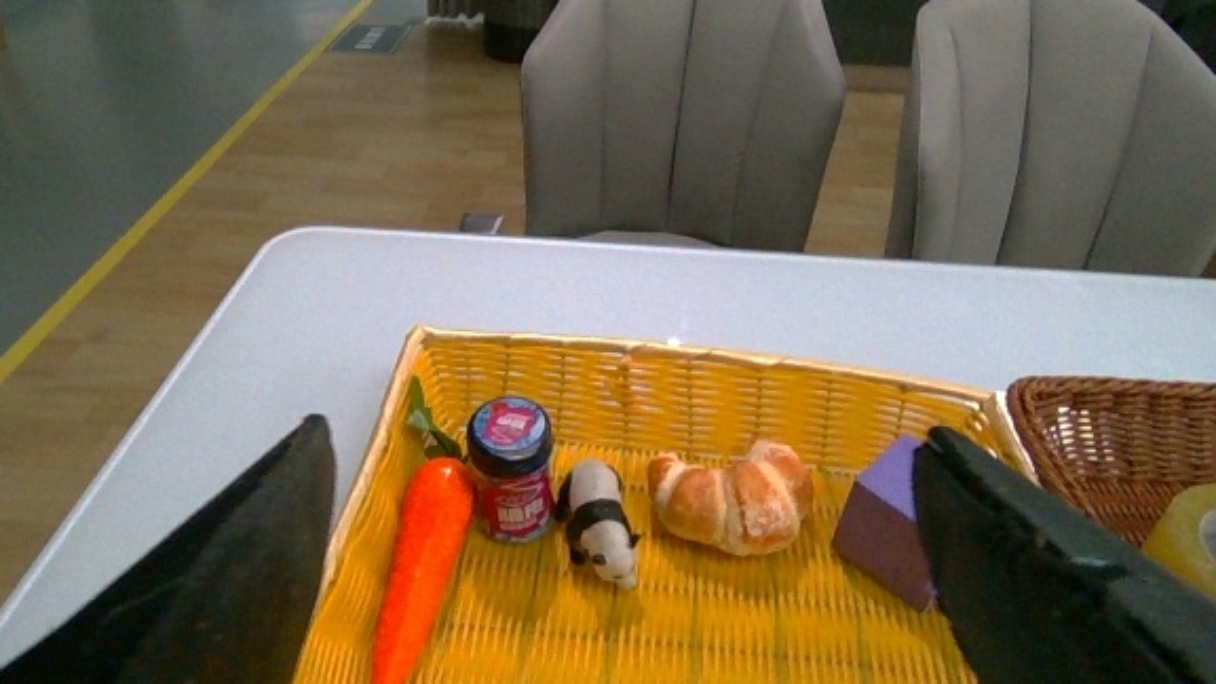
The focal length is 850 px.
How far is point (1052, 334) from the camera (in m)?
0.706
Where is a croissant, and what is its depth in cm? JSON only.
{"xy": [748, 505], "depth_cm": 46.2}
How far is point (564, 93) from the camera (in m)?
1.041
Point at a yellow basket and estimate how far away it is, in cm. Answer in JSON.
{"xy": [735, 661], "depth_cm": 43.3}
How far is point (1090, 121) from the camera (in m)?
0.987
